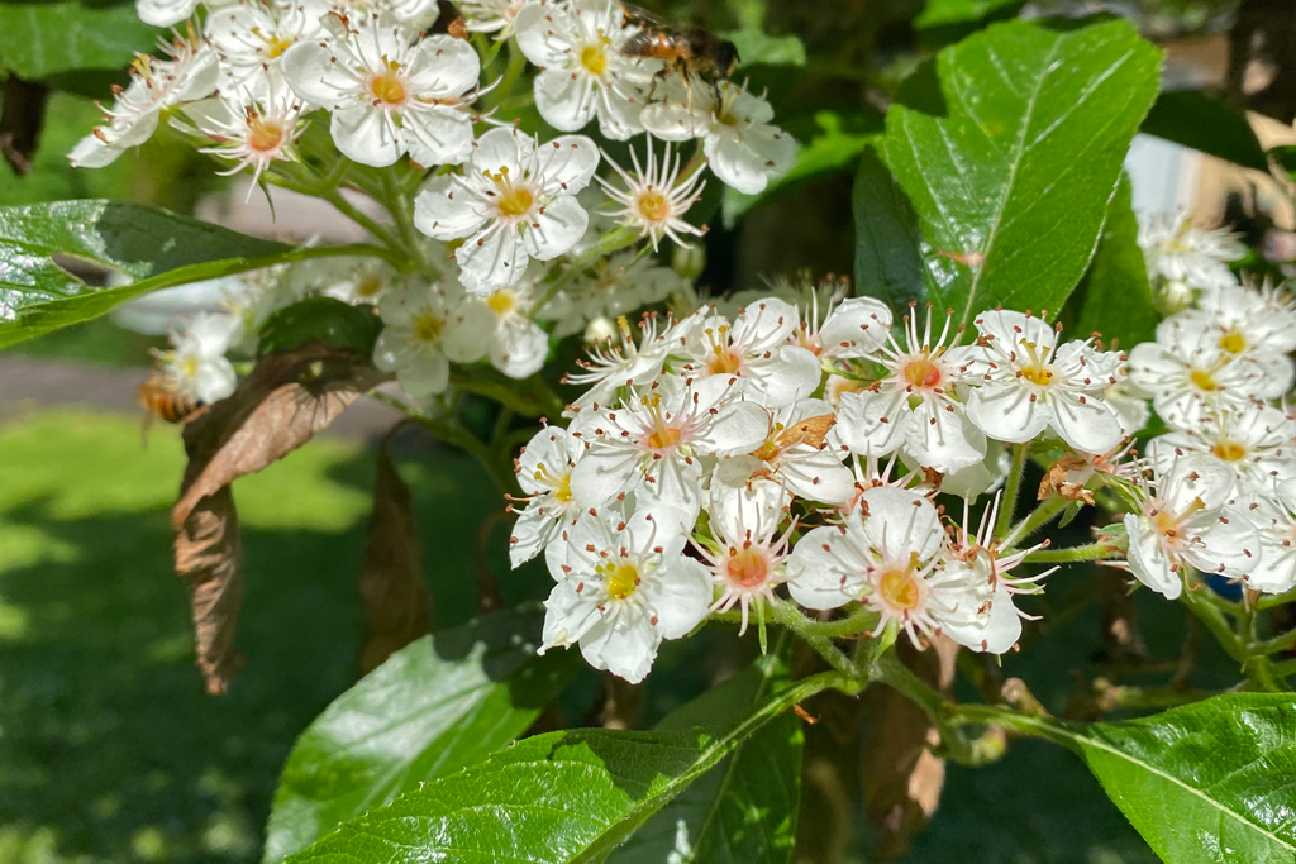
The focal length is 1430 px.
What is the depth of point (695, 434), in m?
0.147
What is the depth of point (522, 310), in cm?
18.4
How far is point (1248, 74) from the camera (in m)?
0.222
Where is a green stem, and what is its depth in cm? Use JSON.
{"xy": [1075, 553], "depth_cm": 14.9}
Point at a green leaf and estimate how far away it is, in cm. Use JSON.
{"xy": [1020, 158], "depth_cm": 18.6}
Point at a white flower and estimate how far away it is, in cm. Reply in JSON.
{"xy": [387, 91], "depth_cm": 16.3}
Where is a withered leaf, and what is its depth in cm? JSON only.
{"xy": [391, 573], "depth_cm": 21.8}
